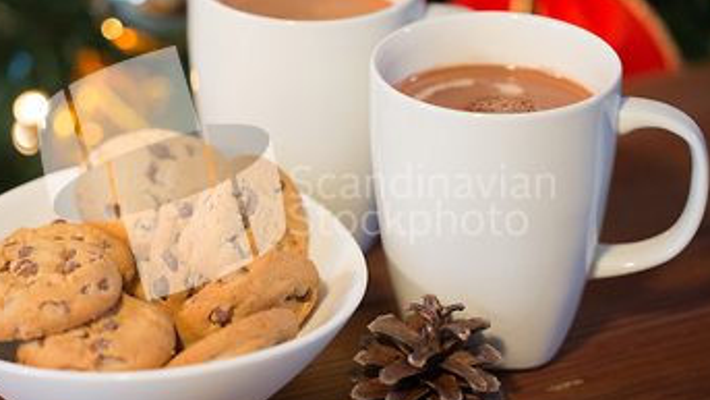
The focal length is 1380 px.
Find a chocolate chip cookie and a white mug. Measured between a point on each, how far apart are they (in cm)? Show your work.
Chocolate chip cookie: at (42, 282), depth ~ 46.5 cm
White mug: at (512, 179), depth ~ 47.6 cm
Gap in the image plane ~ 16.4 cm
Depth gap = 47.6 - 46.5 = 1.1 cm
Total distance = sqrt(gap in the image plane**2 + depth gap**2) = sqrt(16.4**2 + 1.1**2) = 16.4 cm
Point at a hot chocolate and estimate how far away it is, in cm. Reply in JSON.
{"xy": [493, 88], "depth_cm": 52.5}
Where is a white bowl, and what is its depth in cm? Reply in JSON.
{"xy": [137, 388], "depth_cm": 43.8}
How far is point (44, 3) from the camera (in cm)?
70.3
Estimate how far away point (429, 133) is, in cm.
48.0
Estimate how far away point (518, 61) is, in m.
0.54
